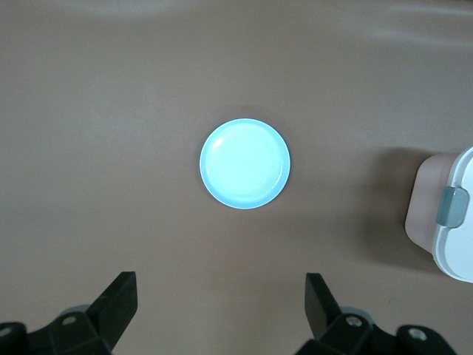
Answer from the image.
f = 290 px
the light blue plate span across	7.4 inches
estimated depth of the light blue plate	23.7 inches
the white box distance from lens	18.0 inches
